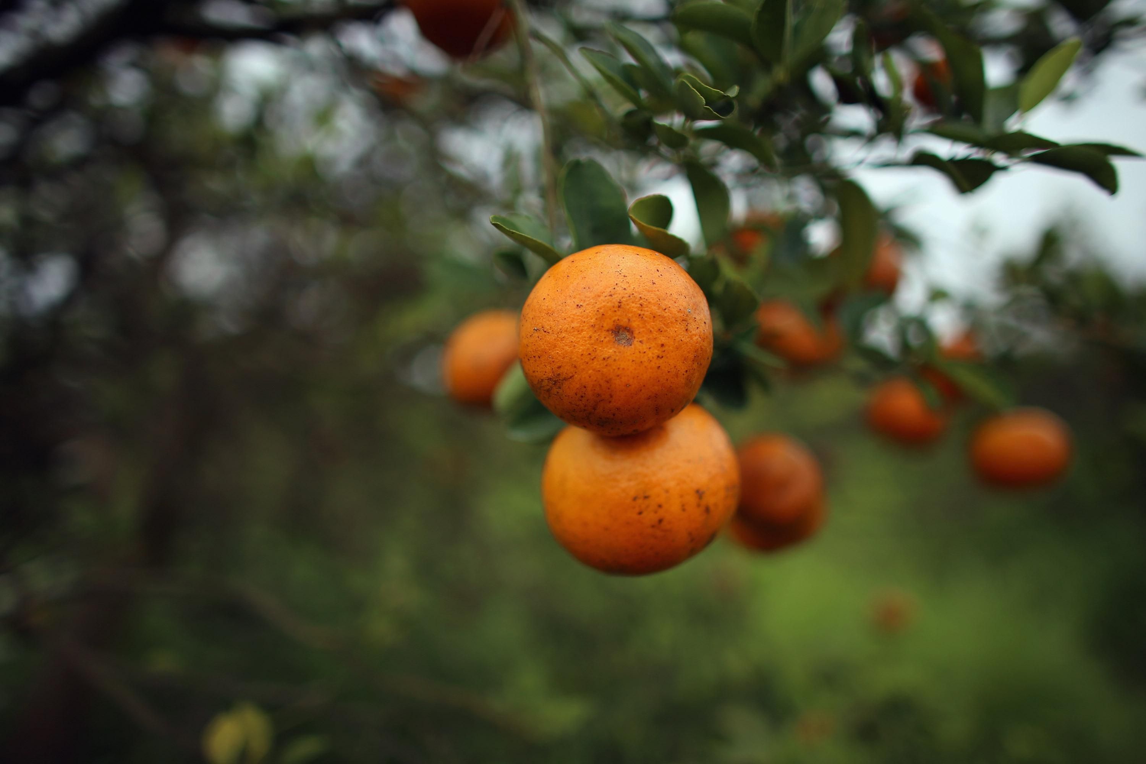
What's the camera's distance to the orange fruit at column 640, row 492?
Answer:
approx. 21.8 cm
